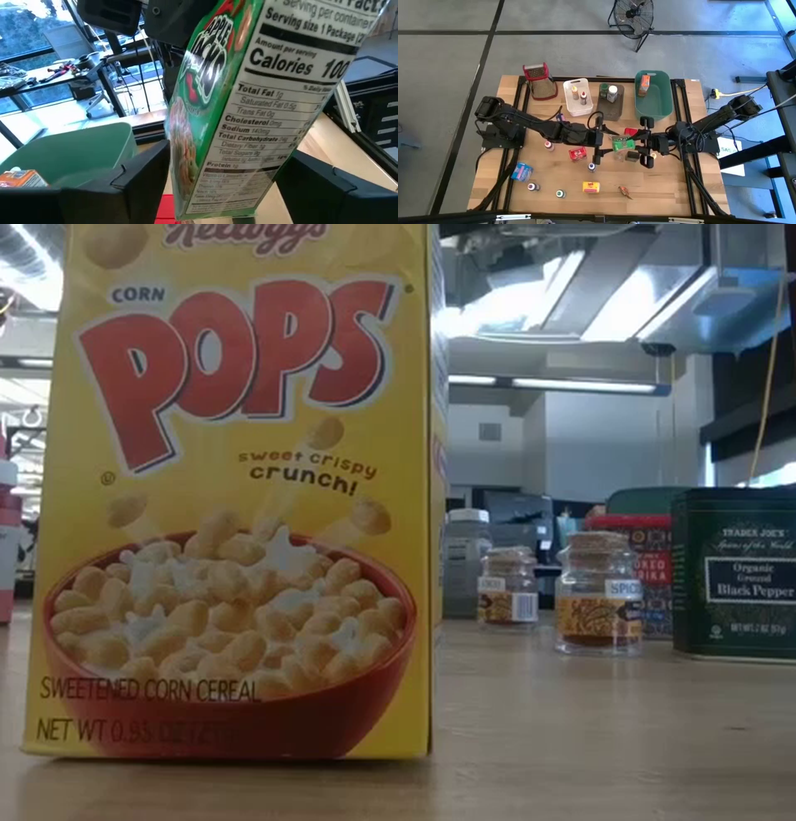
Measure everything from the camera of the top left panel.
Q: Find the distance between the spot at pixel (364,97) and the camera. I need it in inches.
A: about 20.1 inches
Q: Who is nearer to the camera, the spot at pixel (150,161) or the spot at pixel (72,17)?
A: the spot at pixel (150,161)
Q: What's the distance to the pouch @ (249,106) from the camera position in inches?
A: about 2.7 inches
